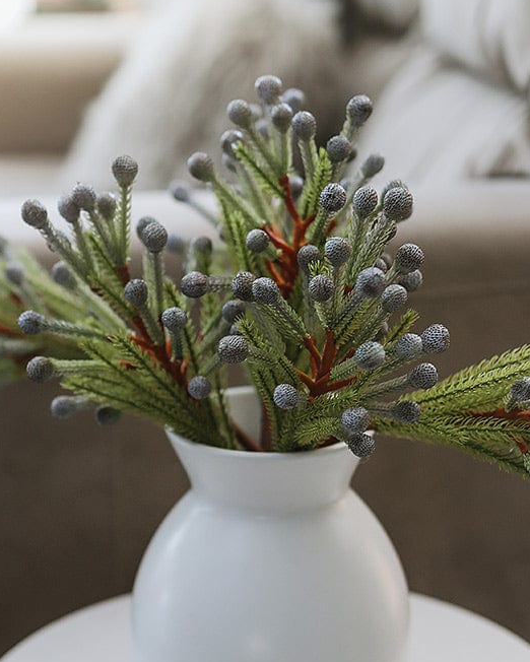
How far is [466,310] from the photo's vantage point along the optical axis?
0.95m

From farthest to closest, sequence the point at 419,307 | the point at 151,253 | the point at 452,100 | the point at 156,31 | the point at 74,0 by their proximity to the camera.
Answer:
1. the point at 74,0
2. the point at 156,31
3. the point at 452,100
4. the point at 419,307
5. the point at 151,253

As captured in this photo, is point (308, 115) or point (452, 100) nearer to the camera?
point (308, 115)

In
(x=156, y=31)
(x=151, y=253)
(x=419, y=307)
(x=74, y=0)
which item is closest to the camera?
(x=151, y=253)

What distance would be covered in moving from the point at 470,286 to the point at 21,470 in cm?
38

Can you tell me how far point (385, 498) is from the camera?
985mm

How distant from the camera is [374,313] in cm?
62

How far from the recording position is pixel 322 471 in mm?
674

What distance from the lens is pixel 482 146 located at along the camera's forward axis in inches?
49.5

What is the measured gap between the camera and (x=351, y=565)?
68cm

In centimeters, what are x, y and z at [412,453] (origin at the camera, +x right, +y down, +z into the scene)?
(12, 10, 98)

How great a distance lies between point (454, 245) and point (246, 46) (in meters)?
0.80

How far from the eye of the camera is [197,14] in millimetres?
1788

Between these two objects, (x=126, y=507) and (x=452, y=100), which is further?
(x=452, y=100)

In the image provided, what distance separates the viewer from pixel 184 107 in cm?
170

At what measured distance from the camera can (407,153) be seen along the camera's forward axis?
1.51 meters

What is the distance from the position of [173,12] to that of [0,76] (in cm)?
61

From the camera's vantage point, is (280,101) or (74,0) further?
(74,0)

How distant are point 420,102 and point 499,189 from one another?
0.57 metres

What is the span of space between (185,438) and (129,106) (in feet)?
3.87

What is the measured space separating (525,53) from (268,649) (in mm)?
722

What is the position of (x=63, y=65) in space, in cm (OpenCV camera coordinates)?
(-40, -53, 244)

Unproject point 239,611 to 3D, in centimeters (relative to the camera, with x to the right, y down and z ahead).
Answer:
(-1, 16, 66)
